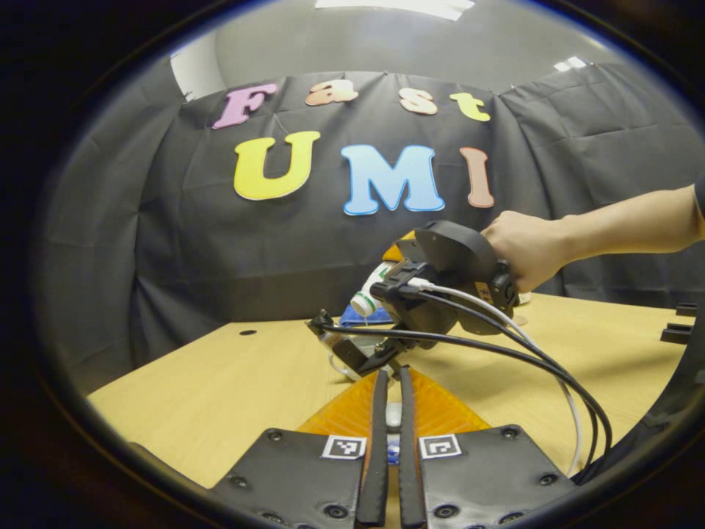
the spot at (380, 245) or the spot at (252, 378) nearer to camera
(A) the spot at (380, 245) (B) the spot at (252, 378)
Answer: B
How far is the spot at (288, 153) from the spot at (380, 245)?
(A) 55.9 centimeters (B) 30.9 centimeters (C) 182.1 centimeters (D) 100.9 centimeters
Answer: A
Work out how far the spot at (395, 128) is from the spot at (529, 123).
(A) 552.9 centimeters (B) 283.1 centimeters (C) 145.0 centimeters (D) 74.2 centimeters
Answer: D
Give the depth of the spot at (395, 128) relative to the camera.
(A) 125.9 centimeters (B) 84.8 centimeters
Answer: B
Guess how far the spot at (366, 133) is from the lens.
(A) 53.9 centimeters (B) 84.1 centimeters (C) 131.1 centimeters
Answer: B
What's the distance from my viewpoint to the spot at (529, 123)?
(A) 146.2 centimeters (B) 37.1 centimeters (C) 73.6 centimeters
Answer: C
